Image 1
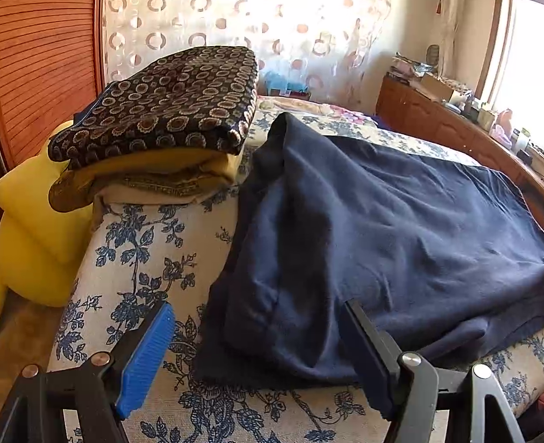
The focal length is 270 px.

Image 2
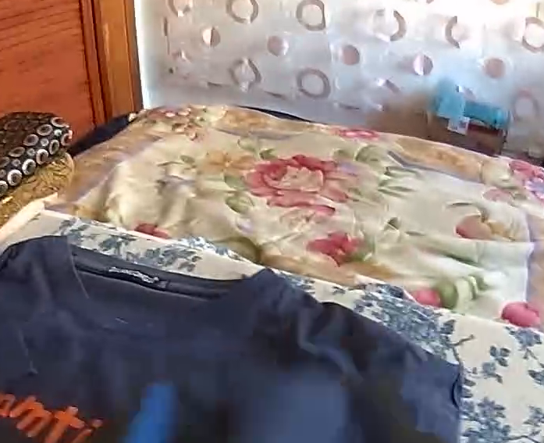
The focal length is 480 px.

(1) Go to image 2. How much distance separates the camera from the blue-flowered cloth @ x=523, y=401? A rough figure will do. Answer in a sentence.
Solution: Its depth is about 263mm.
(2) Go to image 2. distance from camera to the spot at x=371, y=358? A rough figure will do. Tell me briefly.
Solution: Maybe 289mm.
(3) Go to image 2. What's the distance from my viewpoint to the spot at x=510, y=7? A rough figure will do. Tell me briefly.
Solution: About 1612mm.
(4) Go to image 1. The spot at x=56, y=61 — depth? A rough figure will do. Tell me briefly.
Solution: Maybe 545mm.
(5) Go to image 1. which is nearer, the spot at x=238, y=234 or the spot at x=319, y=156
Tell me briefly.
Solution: Looks like the spot at x=238, y=234.
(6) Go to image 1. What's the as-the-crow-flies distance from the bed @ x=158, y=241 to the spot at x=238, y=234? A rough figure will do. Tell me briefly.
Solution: Close to 58mm.
